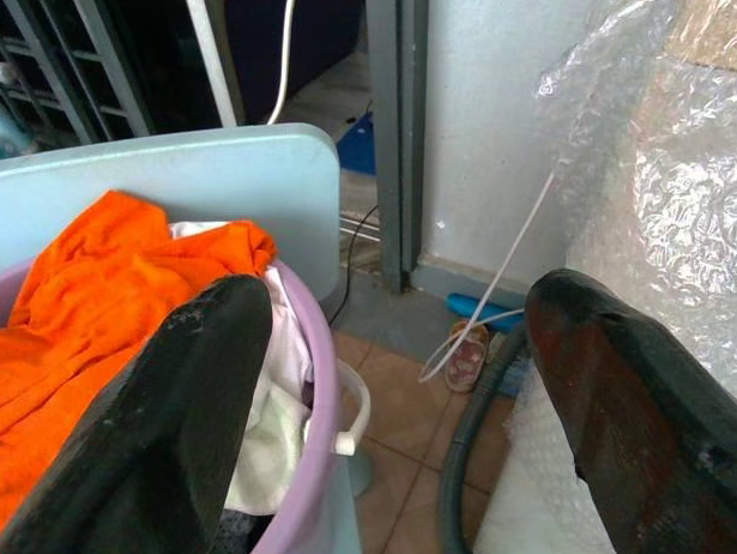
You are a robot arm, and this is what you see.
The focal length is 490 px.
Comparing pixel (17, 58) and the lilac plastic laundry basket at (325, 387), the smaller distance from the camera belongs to the lilac plastic laundry basket at (325, 387).
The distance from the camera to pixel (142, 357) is 6.9cm.
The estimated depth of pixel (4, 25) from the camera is 105.2cm.
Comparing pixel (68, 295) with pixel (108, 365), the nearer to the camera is pixel (108, 365).
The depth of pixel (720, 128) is 15.3cm.
